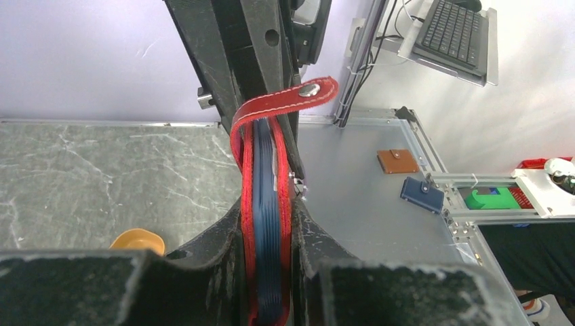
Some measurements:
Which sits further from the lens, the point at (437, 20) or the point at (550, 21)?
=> The point at (550, 21).
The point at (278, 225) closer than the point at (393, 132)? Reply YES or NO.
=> YES.
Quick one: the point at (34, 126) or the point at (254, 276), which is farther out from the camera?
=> The point at (34, 126).
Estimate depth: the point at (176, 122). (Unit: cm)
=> 86.8 cm.
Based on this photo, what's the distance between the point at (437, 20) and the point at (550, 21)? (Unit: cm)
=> 65.6 cm.
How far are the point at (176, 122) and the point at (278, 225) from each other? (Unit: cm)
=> 84.3 cm.
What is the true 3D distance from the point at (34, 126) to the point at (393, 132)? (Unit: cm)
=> 104.2 cm.
